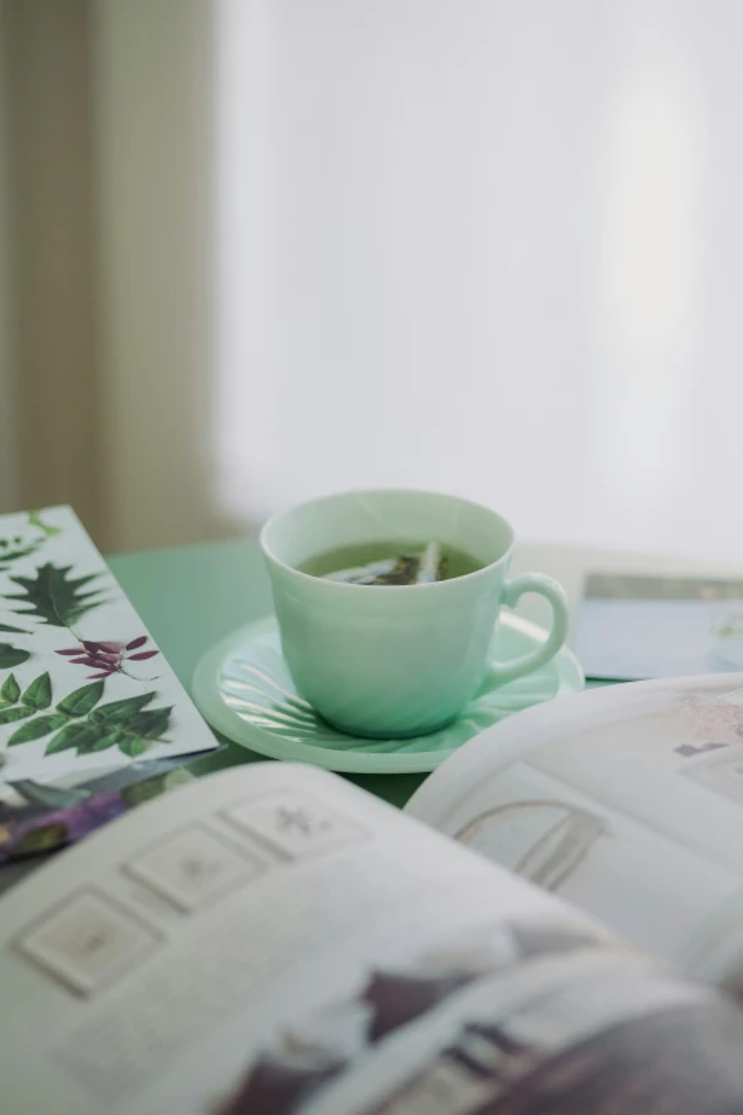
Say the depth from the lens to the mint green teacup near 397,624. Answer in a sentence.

The camera's distance to the mint green teacup near 397,624 comes out to 67.6cm.

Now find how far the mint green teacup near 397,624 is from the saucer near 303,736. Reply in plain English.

Straight-line distance, the saucer near 303,736 to the mint green teacup near 397,624: 6.2cm.

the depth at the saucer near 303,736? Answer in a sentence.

The saucer near 303,736 sits 70.7cm from the camera.

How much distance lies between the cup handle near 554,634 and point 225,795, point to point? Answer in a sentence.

The straight-line distance between the cup handle near 554,634 and point 225,795 is 18.7cm.

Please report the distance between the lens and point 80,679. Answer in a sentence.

In camera coordinates, point 80,679 has a depth of 65.5cm.

